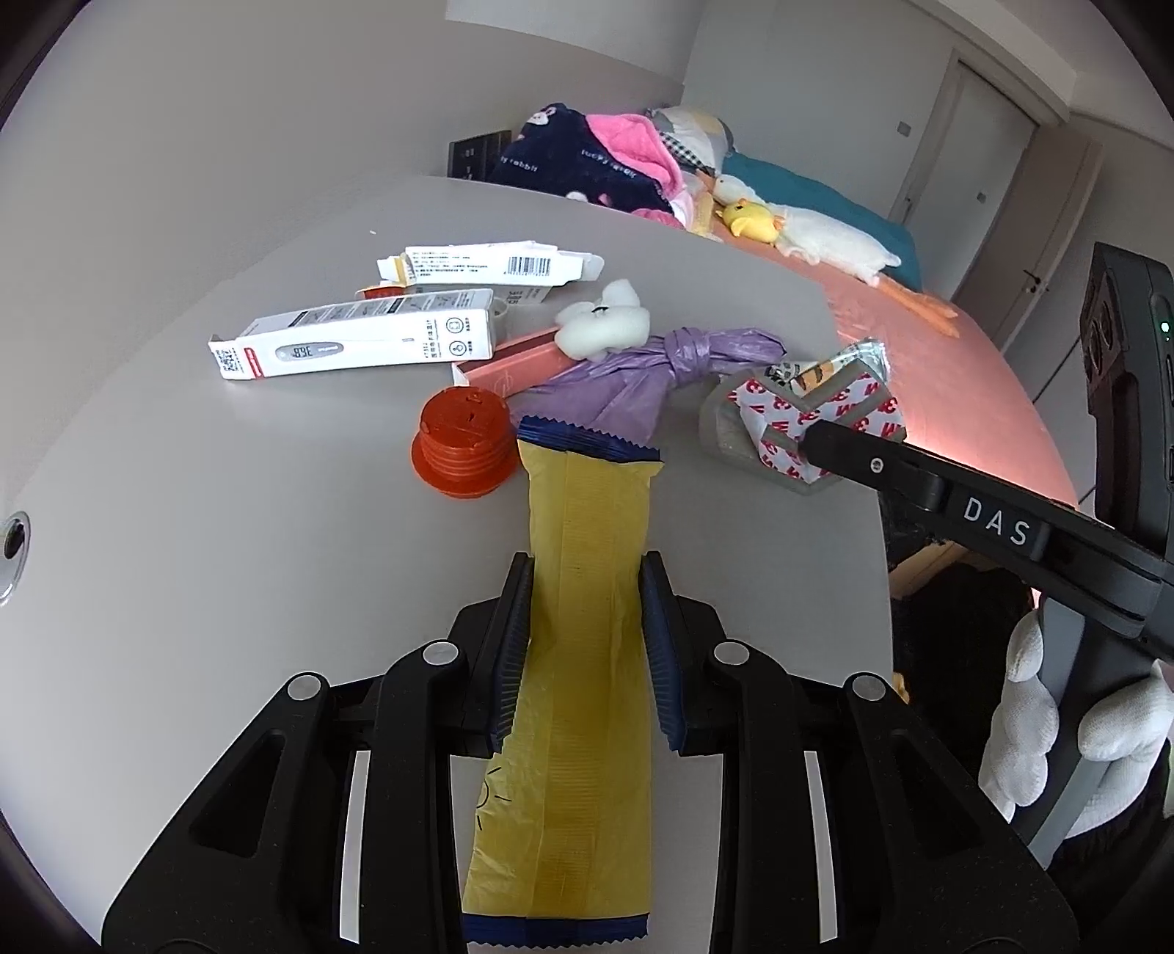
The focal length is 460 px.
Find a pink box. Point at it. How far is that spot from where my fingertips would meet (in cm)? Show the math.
Where the fingertips would meet: at (588, 585), depth ~ 13.1 cm
Pink box: at (523, 362), depth ~ 21.2 cm
Ahead = object depth - fingertip depth = 21.2 - 13.1 = 8.1 cm
Right of the fingertips ~ -3.1 cm
Down from the fingertips ~ -8.4 cm
Straight-line distance = sqrt(ahead**2 + right**2 + down**2) = sqrt(8.1**2 + (-3.1)**2 + (-8.4)**2) = 12.1 cm
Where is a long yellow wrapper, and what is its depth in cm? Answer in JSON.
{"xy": [564, 816], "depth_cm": 8.2}
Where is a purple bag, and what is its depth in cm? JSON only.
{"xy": [617, 395], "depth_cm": 22.2}
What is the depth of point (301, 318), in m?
0.188
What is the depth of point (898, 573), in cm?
50.9
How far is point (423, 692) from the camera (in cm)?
6.5
